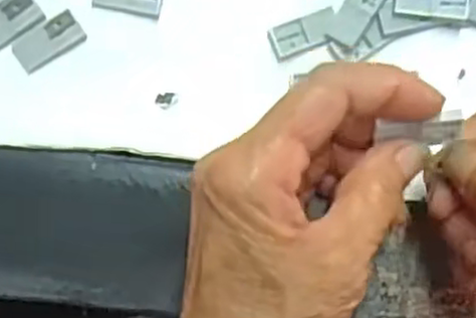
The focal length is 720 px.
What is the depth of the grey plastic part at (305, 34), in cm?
28.7
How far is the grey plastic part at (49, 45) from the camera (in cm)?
28.6
